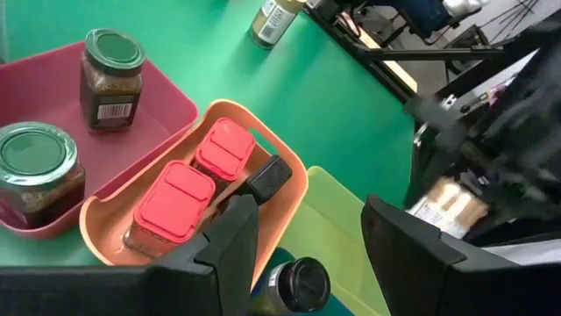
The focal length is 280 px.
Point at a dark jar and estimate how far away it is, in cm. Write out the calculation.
Pixel: (114, 56)
Edges: (80, 79), (142, 82)
Size in pixels = sqrt((142 - 80)^2 + (82 - 79)^2) = 62 px
True size: about 5.4 cm
Depth = focal length * true size / size in pixels = 280 * 5.4 / 62 = 24.4 cm
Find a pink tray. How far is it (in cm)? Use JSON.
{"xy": [39, 79], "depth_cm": 25.9}
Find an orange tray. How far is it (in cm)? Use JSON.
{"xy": [106, 214], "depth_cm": 24.6}
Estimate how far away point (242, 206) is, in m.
0.09
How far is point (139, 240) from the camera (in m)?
0.24
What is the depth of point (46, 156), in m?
0.18
